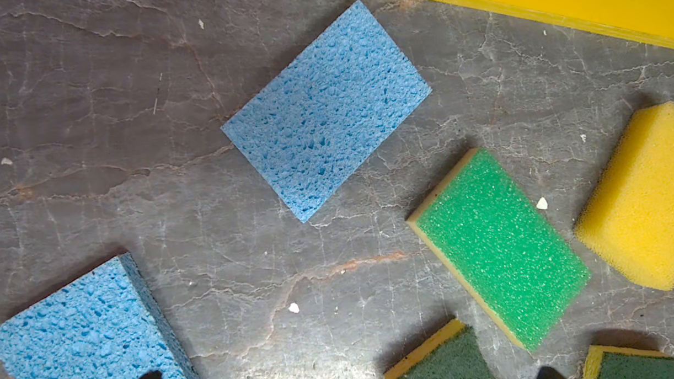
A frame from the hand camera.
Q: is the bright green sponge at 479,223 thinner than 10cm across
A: yep
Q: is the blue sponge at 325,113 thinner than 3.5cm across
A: nope
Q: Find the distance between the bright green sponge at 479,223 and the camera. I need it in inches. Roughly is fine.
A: 10in
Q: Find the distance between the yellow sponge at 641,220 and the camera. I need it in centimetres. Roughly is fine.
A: 26cm
